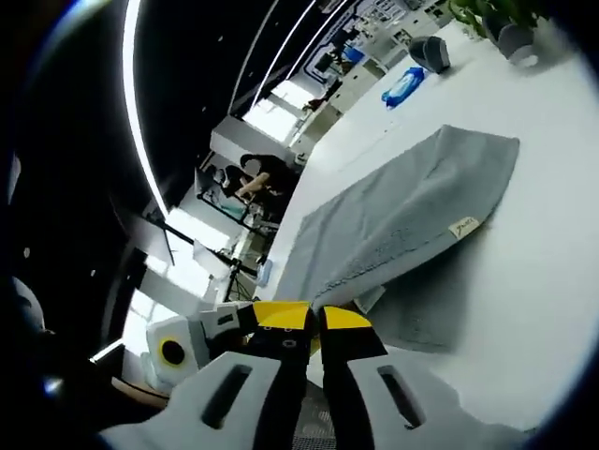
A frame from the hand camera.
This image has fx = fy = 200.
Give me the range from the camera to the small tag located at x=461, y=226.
About 16.6 cm from the camera.

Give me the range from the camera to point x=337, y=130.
About 98.1 cm from the camera.

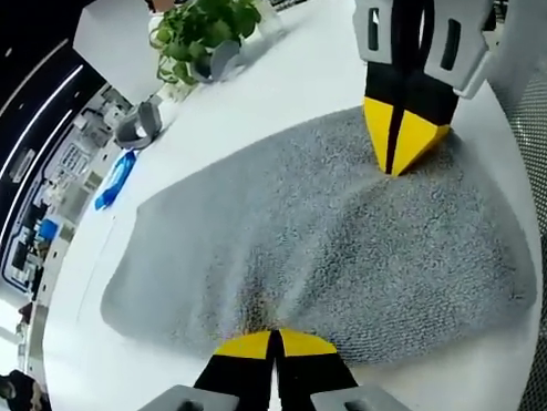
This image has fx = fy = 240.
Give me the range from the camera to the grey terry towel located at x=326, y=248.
About 12.4 cm from the camera.

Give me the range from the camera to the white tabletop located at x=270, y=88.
About 32.8 cm from the camera.

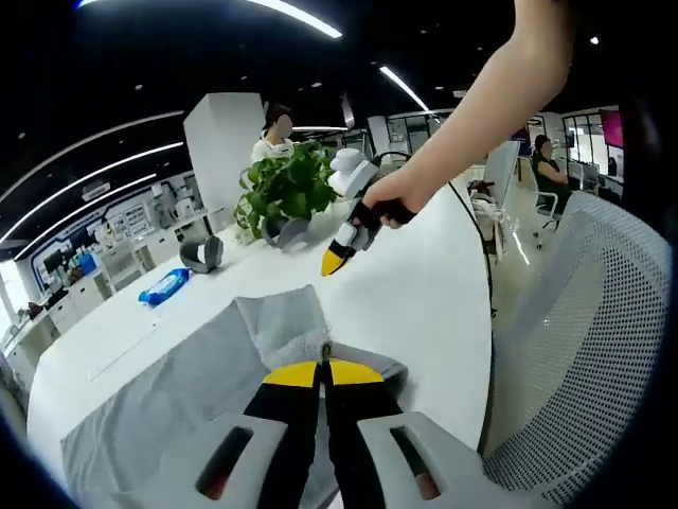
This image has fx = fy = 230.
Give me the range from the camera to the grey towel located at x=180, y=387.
About 22.1 cm from the camera.

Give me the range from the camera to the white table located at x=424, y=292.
About 32.8 cm from the camera.

